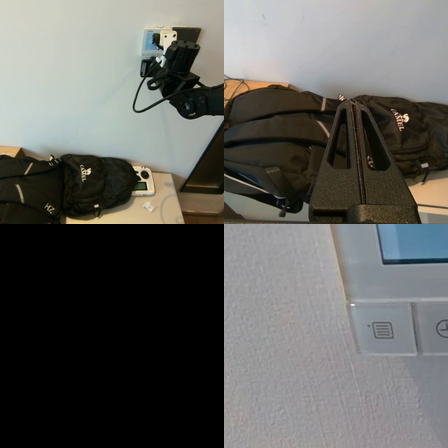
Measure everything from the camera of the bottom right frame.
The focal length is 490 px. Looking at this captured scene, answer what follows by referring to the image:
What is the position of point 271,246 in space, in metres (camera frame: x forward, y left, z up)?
(0.140, 0.016, 0.023)

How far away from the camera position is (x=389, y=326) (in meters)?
0.12

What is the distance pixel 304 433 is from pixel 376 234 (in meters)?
0.08

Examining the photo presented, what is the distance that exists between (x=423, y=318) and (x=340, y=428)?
6.3 centimetres

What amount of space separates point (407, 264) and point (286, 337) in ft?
0.17

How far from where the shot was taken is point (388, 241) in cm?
11.2

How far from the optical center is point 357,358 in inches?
5.95

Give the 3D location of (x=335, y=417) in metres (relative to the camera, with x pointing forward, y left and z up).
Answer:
(0.165, 0.000, -0.027)

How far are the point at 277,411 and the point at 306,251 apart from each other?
0.190 ft

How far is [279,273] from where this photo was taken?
0.471 feet

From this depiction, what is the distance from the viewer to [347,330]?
14.7 cm

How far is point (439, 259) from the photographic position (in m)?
0.11

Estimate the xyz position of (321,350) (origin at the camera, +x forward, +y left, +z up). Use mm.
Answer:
(153, 4, -5)

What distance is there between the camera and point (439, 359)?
144mm

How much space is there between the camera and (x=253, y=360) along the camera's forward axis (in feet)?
0.53

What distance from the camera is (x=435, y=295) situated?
116 millimetres
